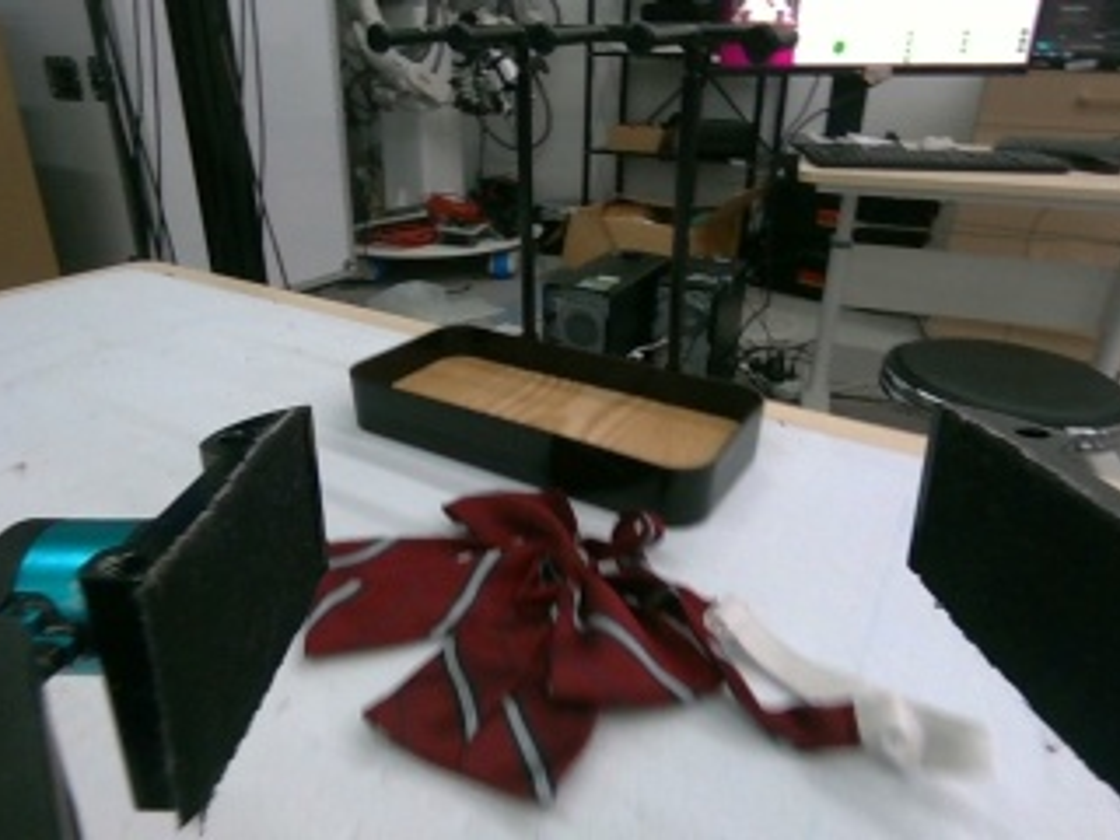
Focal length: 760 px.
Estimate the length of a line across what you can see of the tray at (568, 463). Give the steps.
Actual size ≈ 19.9 cm
Edge pixels: (350, 376), (746, 463)
Size in the image = √((746 - 350)² + (463 - 376)²) = 405 px
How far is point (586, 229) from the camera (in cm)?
279.1
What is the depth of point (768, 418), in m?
0.420
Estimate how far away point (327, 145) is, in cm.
244.6
